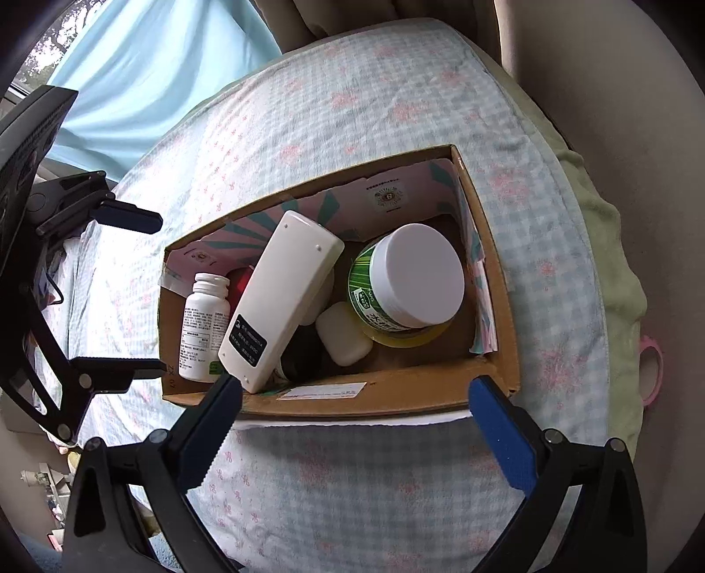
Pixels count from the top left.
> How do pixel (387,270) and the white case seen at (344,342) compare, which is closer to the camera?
pixel (387,270)
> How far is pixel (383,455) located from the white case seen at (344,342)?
approx. 0.115m
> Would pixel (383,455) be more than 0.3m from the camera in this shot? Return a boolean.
false
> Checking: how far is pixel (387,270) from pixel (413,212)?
approx. 0.106m
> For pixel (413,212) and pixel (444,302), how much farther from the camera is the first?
approx. 0.062m
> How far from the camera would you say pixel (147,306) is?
approx. 0.408m
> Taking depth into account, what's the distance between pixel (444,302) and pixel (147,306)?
approx. 0.511m
